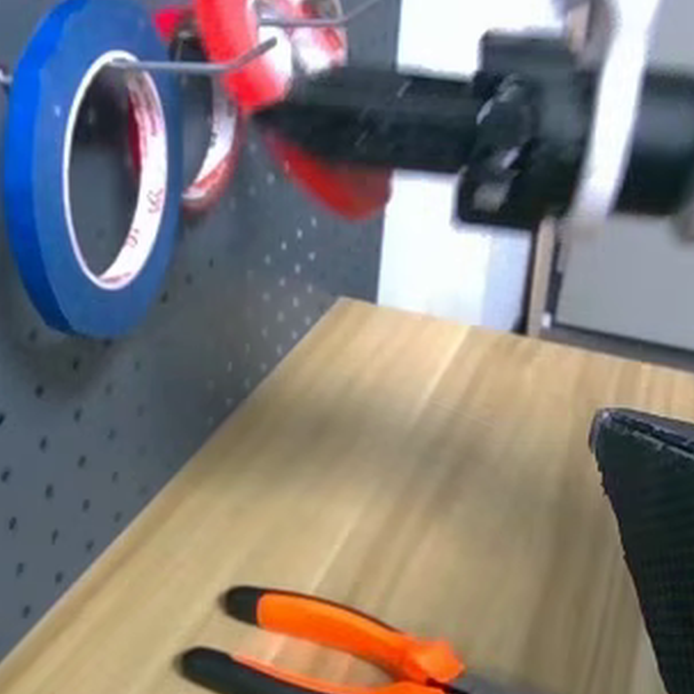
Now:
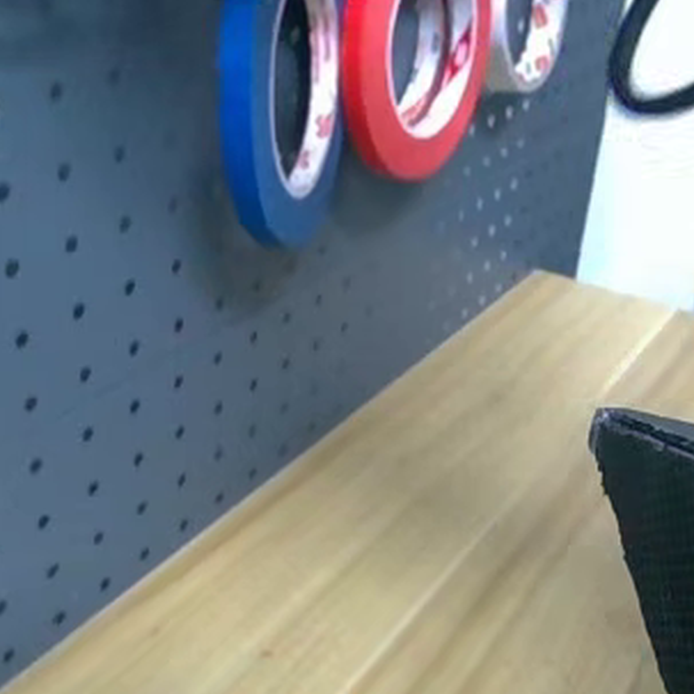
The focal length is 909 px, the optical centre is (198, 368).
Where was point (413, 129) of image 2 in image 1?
[213, 186]
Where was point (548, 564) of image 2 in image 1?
[381, 602]
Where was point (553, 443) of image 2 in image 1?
[374, 476]
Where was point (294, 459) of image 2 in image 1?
[130, 524]
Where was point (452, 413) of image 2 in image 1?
[278, 457]
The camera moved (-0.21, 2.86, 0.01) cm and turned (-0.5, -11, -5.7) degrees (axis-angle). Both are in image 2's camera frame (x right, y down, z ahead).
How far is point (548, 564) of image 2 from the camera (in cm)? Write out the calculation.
Same point in image 1: (381, 602)
Lens distortion: small
Without the rotation = (381, 602) rotated by (0.5, 11, 5.7) degrees = (545, 634)
Parallax in y = 634 − 564 = 70 px
Pixels from centre = 634 − 368 = 266 px
Depth = (focal length × move down − pixels from centre × move ahead) ÷ parallax = (909 × 2.86 − 266 × 0.01) ÷ 70 = (2599.74 − 2.66) ÷ 70 = 2597.08 ÷ 70 = 37.1 cm
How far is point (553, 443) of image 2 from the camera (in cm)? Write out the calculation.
Same point in image 1: (374, 476)
Lens distortion: small
Without the rotation = (374, 476) rotated by (0.5, 11, 5.7) degrees = (552, 501)
Parallax in y = 501 − 443 = 58 px
Pixels from centre = 501 − 368 = 133 px
Depth = (focal length × move down − pixels from centre × move ahead) ÷ parallax = (909 × 2.86 − 133 × 0.01) ÷ 58 = (2599.74 − 1.33) ÷ 58 = 2598.41 ÷ 58 = 44.8 cm
